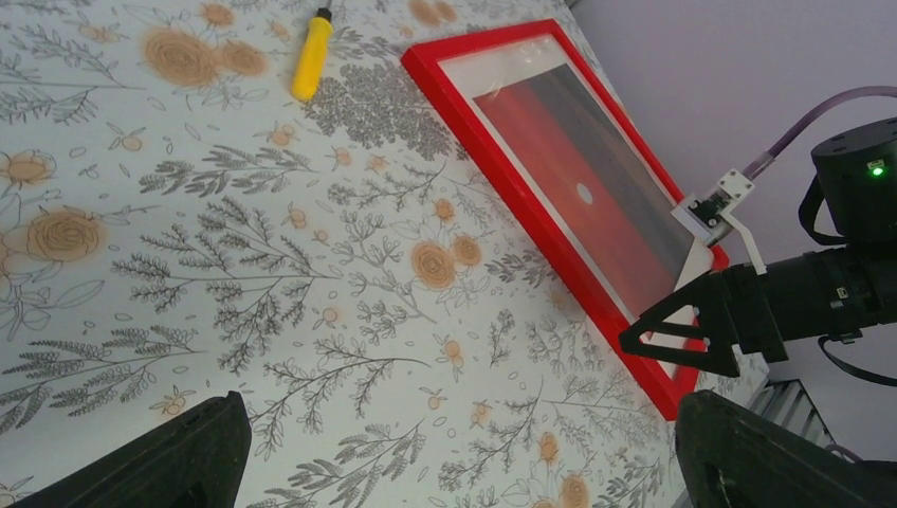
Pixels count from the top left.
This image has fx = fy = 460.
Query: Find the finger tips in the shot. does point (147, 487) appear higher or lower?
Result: lower
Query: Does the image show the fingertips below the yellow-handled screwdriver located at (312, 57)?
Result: yes
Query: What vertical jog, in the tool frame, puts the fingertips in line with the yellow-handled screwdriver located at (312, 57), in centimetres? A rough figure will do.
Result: 6 cm up
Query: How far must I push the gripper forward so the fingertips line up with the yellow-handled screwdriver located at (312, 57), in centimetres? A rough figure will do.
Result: 30 cm
